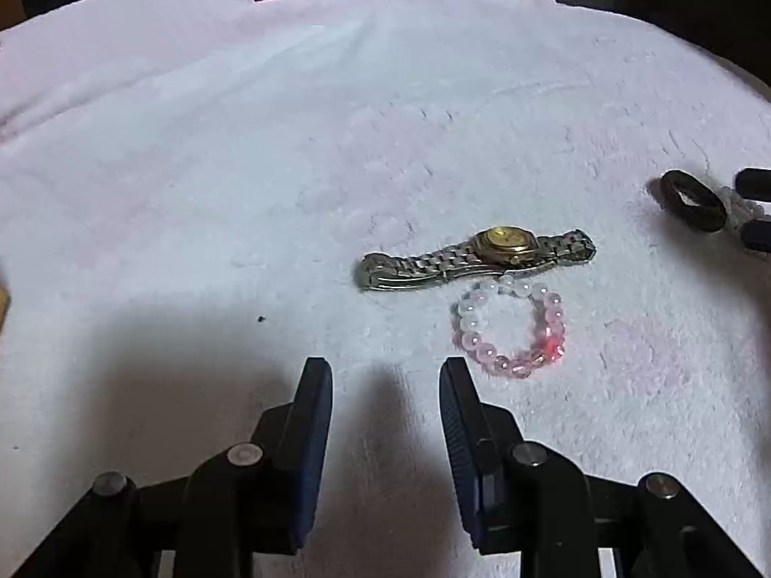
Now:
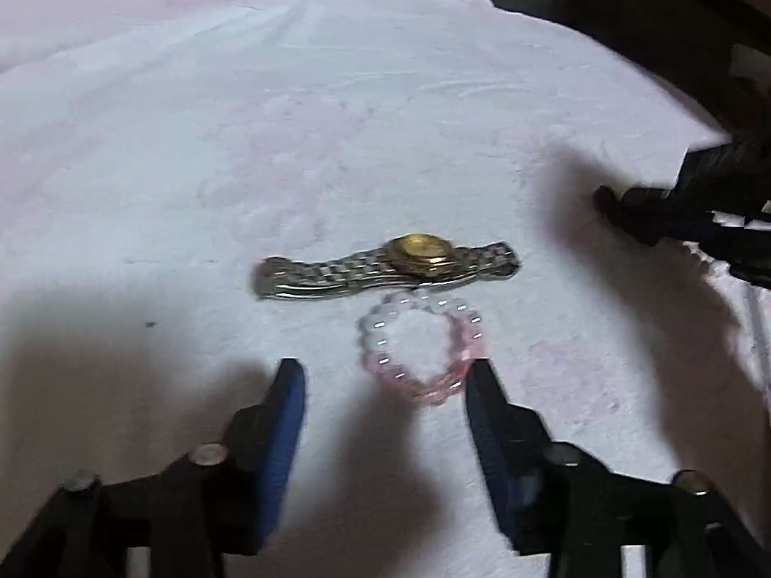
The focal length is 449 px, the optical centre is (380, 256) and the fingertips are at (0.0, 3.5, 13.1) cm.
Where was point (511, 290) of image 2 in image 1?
[588, 273]
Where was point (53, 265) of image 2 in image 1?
[166, 271]
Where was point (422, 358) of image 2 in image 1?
[509, 337]
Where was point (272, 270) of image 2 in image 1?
[372, 265]
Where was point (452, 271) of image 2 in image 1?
[533, 258]
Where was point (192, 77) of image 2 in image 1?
[276, 96]
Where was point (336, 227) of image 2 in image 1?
[427, 224]
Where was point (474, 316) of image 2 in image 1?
[554, 298]
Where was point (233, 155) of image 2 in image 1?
[326, 165]
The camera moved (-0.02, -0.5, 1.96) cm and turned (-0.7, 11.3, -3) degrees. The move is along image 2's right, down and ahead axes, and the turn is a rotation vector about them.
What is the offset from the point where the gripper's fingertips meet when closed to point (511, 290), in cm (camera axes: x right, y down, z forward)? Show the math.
Same point in image 1: (588, 273)
Lens distortion: too large to triangulate
Depth by eye ~ 18.7 cm
Right of the camera ~ 5.6 cm
Down from the camera ~ 1.5 cm
Offset = (right, down, depth) - fingertips = (5.6, 1.5, 18.7) - (0.0, 3.5, 13.1) = (5.6, -2.0, 5.6) cm
Between the fingers? no
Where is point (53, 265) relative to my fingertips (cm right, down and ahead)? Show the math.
Same point in image 1: (166, 271)
Lens distortion: large, but it mostly cancels out here
Corrected for the turn = (166, 271) rotated by (0.7, -11.3, 3) degrees = (44, 252)
Shift in y = 252 - 265 = -13 px
Pixels from centre = 252 - 256 = -4 px
Depth = (focal length * move down - pixels from centre * move ahead) / shift = (449 * (-0.5) - (-4) * 1.96) / (-13) = (-224.5 - (-7.84)) / (-13) = -216.66 / (-13) = 16.7 cm
Right of the camera ~ -15.1 cm
Down from the camera ~ 0.4 cm
Offset = (right, down, depth) - fingertips = (-15.1, 0.4, 16.7) - (0.0, 3.5, 13.1) = (-15.1, -3.1, 3.6) cm
Between the fingers? no
